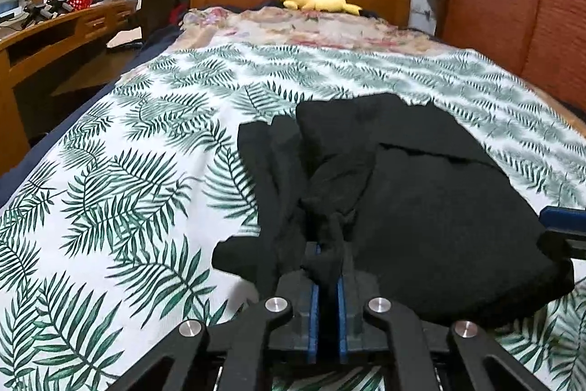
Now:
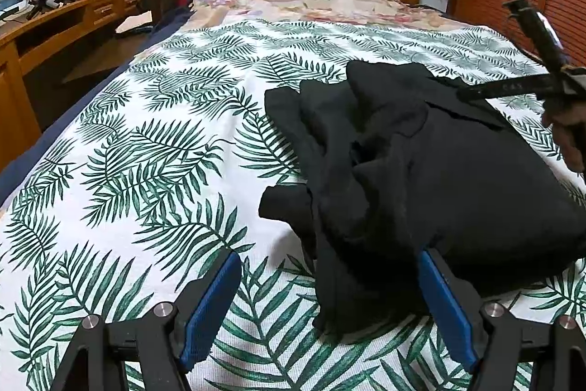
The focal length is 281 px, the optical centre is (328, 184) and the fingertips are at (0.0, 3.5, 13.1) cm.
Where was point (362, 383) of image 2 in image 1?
out of view
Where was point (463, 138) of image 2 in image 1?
[419, 176]
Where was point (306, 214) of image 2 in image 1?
[254, 268]
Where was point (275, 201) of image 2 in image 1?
[226, 255]
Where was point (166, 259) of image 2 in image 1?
[135, 296]
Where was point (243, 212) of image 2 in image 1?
[206, 255]
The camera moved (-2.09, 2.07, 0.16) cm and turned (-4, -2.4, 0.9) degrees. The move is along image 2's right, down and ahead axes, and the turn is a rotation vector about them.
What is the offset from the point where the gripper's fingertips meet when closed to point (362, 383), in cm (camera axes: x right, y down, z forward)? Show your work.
In image 1: out of view, so can't triangulate
Estimated depth: about 11.3 cm
Right of the camera: about 1.7 cm
Down from the camera: about 9.9 cm
From the fingertips = (right, down, depth) - fingertips = (1.7, 9.9, 11.3) - (0.0, 3.5, 13.1) = (1.7, 6.4, -1.8) cm
Would closing now pinch that exact spot? no
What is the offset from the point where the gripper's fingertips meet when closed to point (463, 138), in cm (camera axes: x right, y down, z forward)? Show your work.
In image 1: (419, 176)
Lens distortion: too large to triangulate
Estimated depth: about 16.4 cm
Right of the camera: about 8.6 cm
Down from the camera: about -2.9 cm
From the fingertips = (right, down, depth) - fingertips = (8.6, -2.9, 16.4) - (0.0, 3.5, 13.1) = (8.6, -6.4, 3.3) cm
Would closing now pinch that exact spot? no
